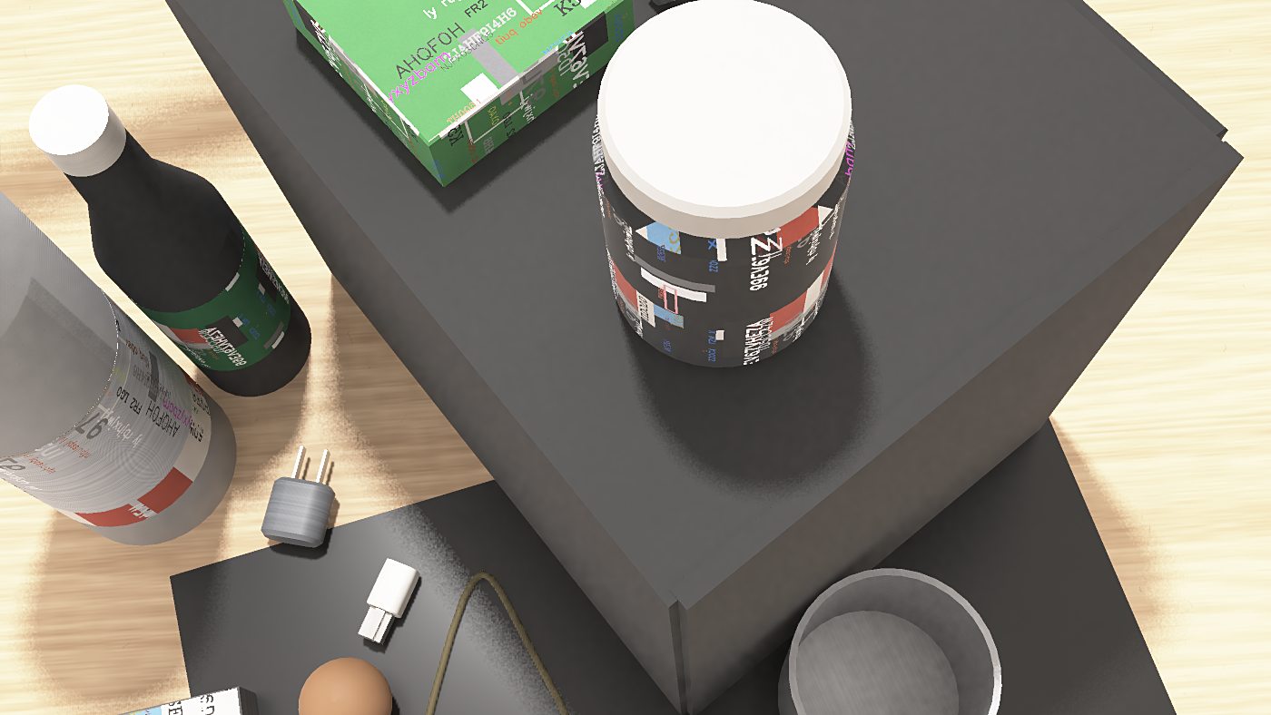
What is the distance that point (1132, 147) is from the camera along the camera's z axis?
0.436 metres

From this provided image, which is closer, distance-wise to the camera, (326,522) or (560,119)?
(560,119)

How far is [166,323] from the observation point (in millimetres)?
627

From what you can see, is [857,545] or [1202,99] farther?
[1202,99]

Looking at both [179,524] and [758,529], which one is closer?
[758,529]

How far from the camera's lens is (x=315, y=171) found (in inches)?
17.55

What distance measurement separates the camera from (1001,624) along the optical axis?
660 millimetres

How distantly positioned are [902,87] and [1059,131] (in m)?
0.052

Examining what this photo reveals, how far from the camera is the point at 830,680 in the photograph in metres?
0.651

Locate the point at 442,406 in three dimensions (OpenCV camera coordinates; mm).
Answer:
(-94, 24, 671)

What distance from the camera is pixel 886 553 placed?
66.2 centimetres

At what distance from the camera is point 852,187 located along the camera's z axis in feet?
1.428

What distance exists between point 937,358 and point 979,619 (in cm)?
20.3

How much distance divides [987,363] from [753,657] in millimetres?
252

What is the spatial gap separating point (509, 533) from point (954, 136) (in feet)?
1.105

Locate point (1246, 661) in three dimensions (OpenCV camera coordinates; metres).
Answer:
(0.289, 0.144, 0.650)

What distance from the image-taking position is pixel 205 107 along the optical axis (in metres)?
0.784
